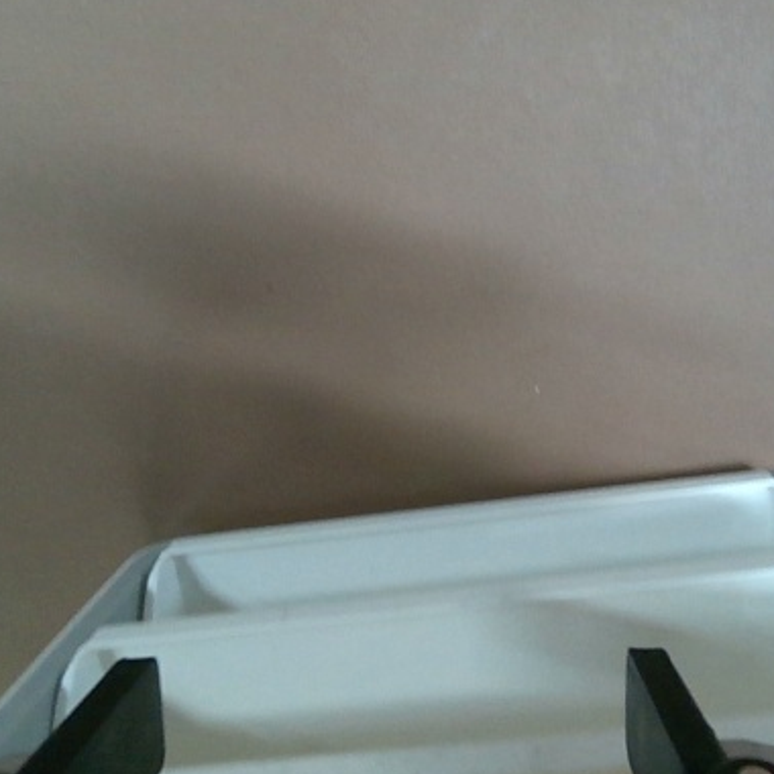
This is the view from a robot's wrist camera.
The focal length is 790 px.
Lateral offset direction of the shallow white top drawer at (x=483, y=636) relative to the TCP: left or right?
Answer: Right!
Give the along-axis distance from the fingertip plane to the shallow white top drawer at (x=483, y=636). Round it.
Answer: Close to 8 cm.
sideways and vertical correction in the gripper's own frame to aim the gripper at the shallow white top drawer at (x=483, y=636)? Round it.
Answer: The gripper should go 2 cm to the right and 3 cm down.
